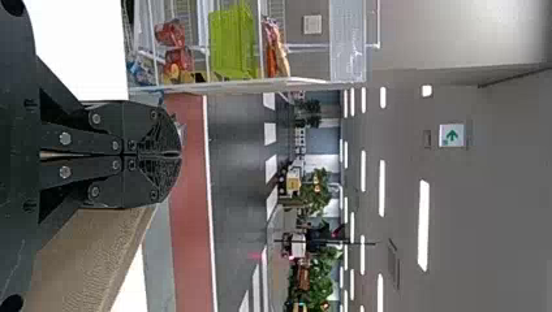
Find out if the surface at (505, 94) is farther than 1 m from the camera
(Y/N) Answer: Y
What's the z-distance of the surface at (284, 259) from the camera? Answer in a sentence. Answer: From the lens, the surface at (284, 259) is about 9.16 m away.
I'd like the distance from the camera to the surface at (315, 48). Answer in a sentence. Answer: The image puts the surface at (315, 48) at a depth of 1.95 m.
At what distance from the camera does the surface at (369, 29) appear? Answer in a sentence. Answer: The scene depth at the surface at (369, 29) is 1.80 m.
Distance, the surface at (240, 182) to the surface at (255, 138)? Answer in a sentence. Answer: The actual distance between the surface at (240, 182) and the surface at (255, 138) is close to 1.48 m.
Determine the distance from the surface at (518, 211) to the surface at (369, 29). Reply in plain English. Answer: Straight-line distance, the surface at (518, 211) to the surface at (369, 29): 1.80 m.
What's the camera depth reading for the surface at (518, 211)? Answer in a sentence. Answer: In camera coordinates, the surface at (518, 211) has a depth of 2.14 m.
